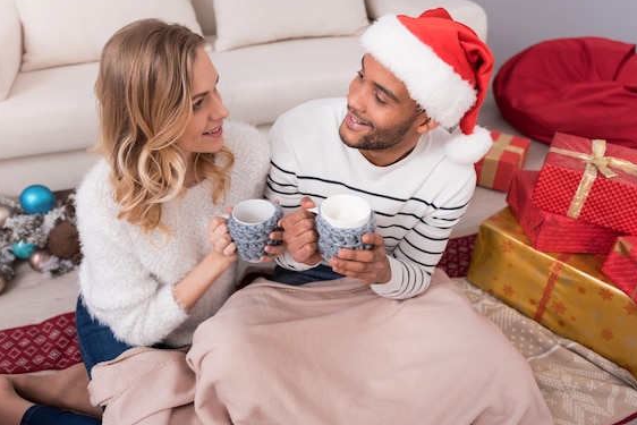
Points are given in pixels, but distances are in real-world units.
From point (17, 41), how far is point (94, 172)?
1.15 metres

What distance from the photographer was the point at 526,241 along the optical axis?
166 cm

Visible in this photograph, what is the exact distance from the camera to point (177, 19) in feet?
6.99

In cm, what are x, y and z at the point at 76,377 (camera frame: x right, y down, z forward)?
(-63, 43, 143)

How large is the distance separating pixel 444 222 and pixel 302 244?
0.41 meters

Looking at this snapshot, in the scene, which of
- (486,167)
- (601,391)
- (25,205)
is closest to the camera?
(601,391)

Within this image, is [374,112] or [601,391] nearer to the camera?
[374,112]

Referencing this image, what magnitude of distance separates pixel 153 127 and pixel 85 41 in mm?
1209

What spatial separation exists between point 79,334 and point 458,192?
987 millimetres

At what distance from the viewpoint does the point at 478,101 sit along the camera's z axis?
1.17 metres

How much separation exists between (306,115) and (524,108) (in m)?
1.60

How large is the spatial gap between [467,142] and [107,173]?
771 mm

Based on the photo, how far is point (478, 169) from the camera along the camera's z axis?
2.27 metres

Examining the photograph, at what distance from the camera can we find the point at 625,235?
1562 millimetres

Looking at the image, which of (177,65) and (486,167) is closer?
(177,65)

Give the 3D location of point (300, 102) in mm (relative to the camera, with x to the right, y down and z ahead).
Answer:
(-67, -417, 2075)

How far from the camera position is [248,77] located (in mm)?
1987

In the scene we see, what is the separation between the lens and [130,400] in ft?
3.78

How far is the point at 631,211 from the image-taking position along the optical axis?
4.91ft

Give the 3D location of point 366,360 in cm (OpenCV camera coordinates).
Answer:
(11, 33, 123)

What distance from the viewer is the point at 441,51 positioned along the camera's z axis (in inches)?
43.0

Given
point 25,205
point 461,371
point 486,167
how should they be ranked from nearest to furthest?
point 461,371 → point 25,205 → point 486,167
